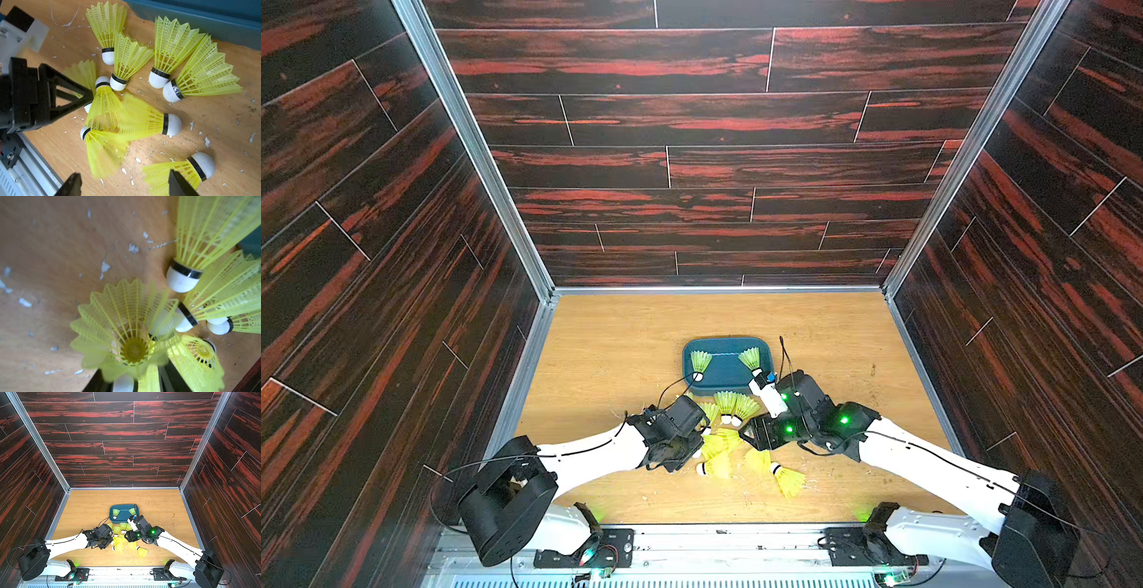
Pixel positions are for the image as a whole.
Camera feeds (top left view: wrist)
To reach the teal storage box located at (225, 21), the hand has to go right.
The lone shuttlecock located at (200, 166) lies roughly 111 millimetres from the fingertips.
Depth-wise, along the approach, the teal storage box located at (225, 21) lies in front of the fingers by 89 millimetres.
